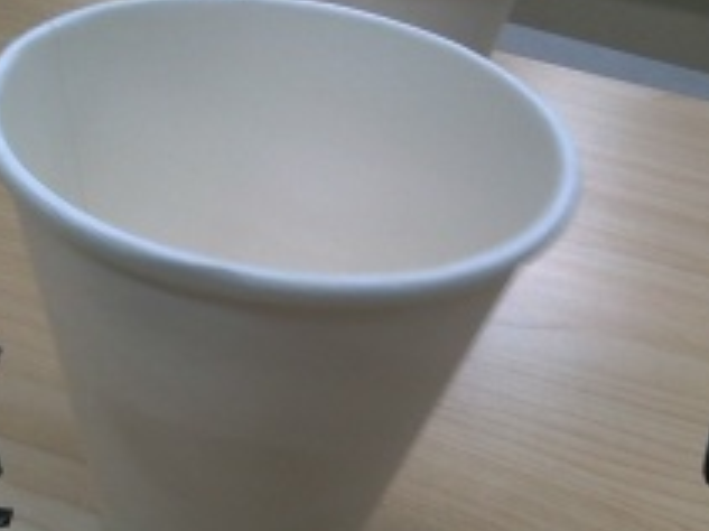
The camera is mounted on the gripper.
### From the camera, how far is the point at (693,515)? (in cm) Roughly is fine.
Approx. 20 cm.

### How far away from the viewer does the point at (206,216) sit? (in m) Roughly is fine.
Approx. 0.16 m.

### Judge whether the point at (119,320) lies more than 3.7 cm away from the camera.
Yes.

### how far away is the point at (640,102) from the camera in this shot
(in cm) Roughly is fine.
Approx. 44 cm.

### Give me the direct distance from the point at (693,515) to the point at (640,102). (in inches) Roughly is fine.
Approx. 11 in.

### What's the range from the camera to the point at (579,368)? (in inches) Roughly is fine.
Approx. 10 in.

